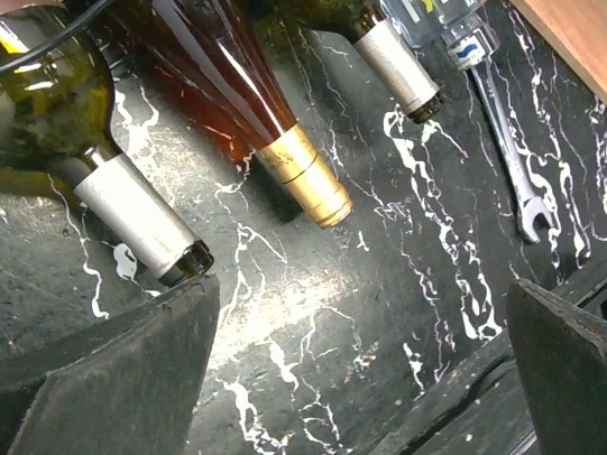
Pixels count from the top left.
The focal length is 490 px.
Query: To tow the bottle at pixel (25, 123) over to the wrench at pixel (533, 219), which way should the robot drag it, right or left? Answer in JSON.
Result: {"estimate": "right"}
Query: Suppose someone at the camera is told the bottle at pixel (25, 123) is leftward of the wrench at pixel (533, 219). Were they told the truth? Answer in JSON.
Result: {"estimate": "yes"}
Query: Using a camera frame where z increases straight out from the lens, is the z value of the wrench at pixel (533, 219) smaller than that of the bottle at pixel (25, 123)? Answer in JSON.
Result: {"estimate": "no"}
